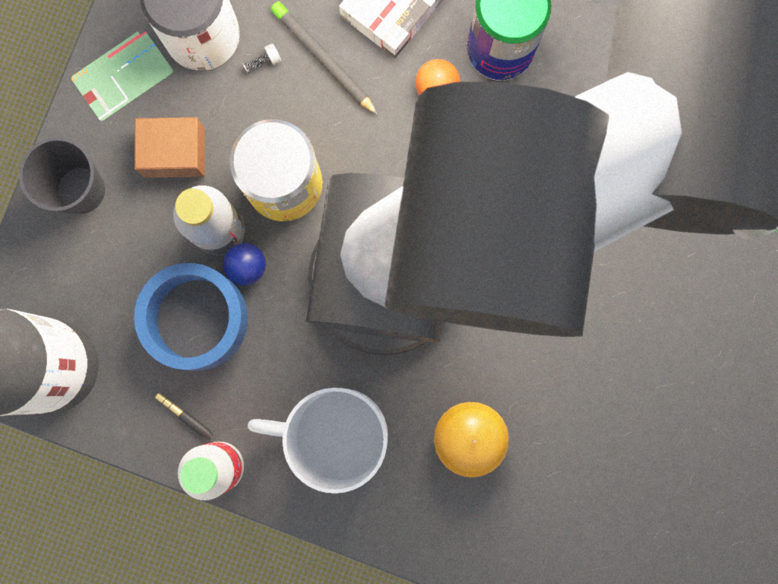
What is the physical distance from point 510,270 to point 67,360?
1.720 ft

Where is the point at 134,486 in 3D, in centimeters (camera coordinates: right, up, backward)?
(-38.2, -29.2, -164.2)

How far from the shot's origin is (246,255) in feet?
3.314

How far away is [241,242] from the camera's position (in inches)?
41.24

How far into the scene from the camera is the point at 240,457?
1021mm

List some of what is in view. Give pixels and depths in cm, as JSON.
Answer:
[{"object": "can", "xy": [506, 36], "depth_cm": 94.2}, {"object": "marker", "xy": [322, 55], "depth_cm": 105.4}]

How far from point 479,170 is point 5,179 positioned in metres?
1.306

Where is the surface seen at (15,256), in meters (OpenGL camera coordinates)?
(-0.359, 0.034, -1.050)

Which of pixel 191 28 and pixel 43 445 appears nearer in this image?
pixel 191 28

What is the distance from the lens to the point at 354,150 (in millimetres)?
1058

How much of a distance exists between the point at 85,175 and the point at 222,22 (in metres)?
0.205

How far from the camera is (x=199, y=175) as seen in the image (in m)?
1.047

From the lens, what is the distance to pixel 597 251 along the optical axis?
104.8 centimetres

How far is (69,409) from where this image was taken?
103.6cm

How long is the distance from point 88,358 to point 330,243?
0.294 m

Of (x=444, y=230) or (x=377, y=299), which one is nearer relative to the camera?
(x=444, y=230)

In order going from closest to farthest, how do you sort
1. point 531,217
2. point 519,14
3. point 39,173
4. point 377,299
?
point 531,217 < point 377,299 < point 519,14 < point 39,173

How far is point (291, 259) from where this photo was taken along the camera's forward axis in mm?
1048
